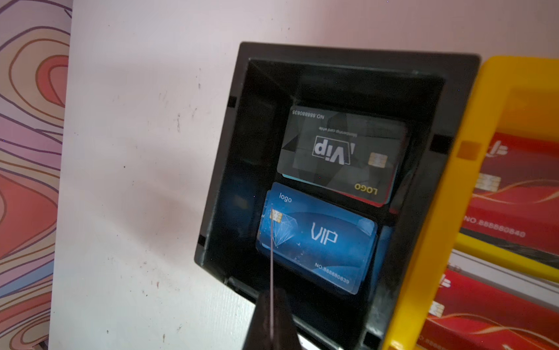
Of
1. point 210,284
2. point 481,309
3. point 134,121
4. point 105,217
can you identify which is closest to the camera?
point 481,309

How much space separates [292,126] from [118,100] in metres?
0.299

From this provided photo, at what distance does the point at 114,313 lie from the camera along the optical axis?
334mm

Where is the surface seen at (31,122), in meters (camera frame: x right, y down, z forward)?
(-0.474, -0.094, 0.408)

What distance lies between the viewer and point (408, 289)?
3.88 inches

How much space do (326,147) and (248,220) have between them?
85 millimetres

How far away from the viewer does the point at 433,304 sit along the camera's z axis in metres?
0.151

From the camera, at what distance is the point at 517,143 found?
127mm

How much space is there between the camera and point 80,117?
1.231ft

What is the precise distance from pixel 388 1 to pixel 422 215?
16.2cm

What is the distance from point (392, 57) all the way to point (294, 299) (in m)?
0.161

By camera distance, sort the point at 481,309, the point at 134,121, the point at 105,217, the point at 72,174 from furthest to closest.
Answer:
the point at 72,174 → the point at 105,217 → the point at 134,121 → the point at 481,309

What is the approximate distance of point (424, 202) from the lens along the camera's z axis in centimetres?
9.7

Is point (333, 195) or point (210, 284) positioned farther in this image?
point (210, 284)

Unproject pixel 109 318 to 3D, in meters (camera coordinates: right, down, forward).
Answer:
(-0.270, 0.213, 0.340)

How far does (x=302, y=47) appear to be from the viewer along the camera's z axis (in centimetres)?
12.0

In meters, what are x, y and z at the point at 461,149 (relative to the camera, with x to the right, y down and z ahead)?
(0.073, -0.010, 0.091)

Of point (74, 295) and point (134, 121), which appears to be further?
point (74, 295)

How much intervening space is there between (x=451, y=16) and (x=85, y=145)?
50.1 centimetres

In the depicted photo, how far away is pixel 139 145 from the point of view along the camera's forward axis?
30.5cm

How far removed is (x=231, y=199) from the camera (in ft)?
0.520

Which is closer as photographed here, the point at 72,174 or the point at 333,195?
the point at 333,195

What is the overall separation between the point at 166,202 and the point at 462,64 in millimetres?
299
